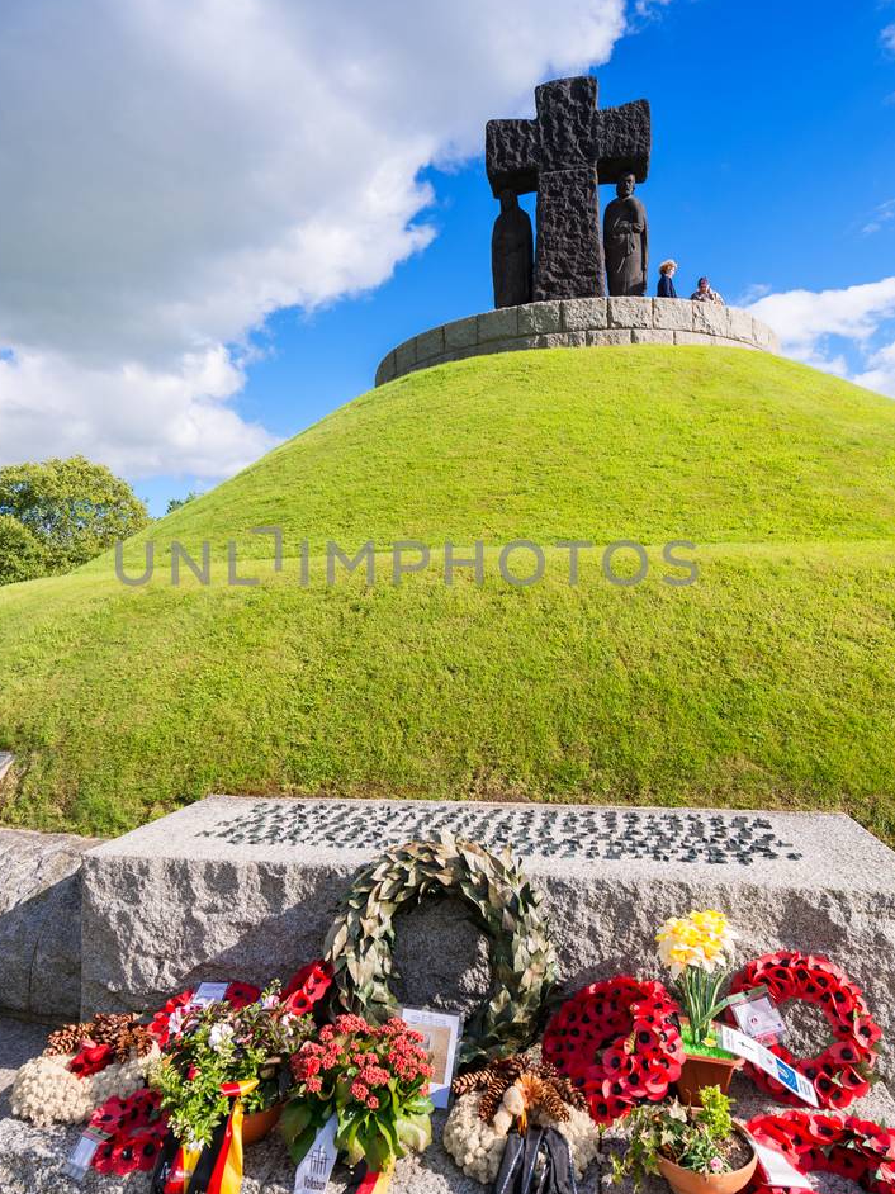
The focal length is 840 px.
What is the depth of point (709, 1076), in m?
4.137
